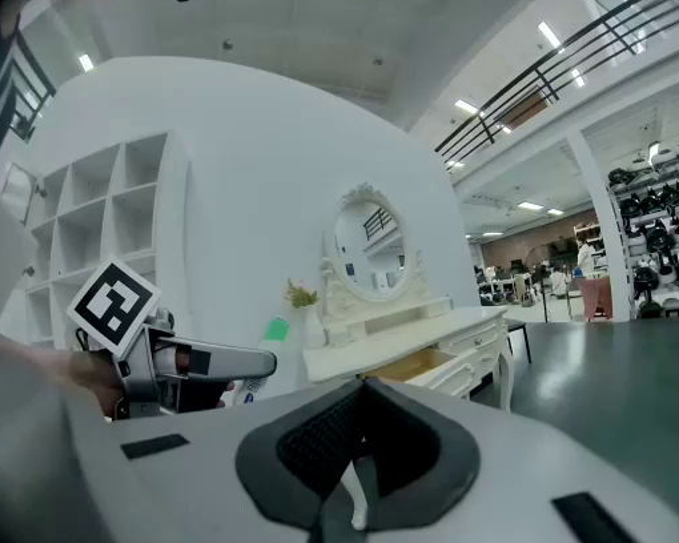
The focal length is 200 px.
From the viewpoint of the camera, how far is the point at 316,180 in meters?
1.116

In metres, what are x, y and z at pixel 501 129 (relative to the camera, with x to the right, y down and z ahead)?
(2.356, -2.199, 2.116)

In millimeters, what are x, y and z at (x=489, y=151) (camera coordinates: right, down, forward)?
(2184, -1856, 2290)

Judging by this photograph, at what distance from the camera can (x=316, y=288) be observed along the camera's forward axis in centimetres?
101.9

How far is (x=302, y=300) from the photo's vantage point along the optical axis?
90.7 cm

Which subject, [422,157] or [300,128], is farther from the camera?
[422,157]

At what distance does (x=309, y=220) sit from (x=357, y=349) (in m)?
0.698

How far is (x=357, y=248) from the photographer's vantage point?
1.131 meters

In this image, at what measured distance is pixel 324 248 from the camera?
1063 mm

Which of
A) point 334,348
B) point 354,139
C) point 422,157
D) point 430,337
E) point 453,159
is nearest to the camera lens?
point 430,337

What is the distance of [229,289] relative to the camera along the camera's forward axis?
0.920 metres

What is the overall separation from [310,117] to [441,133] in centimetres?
480.1

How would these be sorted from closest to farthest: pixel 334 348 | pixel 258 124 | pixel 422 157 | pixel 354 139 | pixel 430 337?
pixel 430 337 → pixel 334 348 → pixel 258 124 → pixel 354 139 → pixel 422 157

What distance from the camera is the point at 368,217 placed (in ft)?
3.867

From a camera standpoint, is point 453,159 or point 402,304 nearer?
point 402,304

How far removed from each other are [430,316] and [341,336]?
0.519 m

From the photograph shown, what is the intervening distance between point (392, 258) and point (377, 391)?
1140 mm

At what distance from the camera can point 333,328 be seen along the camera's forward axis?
2.831 ft

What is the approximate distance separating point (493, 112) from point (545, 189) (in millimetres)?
2235

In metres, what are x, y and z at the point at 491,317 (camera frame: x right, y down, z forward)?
(0.679, 0.205, 0.739)

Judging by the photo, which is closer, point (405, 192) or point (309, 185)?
point (309, 185)

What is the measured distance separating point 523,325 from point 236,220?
227.5 centimetres

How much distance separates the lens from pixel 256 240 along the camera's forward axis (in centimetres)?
98.9
